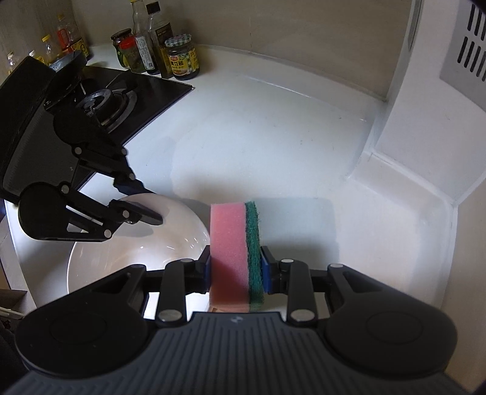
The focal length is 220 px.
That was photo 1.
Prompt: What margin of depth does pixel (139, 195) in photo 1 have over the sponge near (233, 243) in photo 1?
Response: 0.095 meters

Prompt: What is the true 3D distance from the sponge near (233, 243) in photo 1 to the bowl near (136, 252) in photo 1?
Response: 0.162 meters

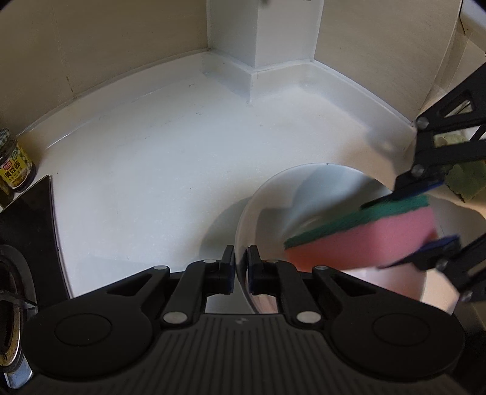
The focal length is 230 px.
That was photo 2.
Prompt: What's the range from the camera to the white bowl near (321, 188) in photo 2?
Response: 0.212 meters

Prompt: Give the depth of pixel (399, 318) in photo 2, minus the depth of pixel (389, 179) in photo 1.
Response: -0.182 meters

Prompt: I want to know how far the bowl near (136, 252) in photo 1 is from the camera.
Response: 0.239 meters

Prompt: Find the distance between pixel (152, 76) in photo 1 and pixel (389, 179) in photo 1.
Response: 0.525 meters

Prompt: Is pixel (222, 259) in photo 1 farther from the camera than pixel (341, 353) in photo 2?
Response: Yes

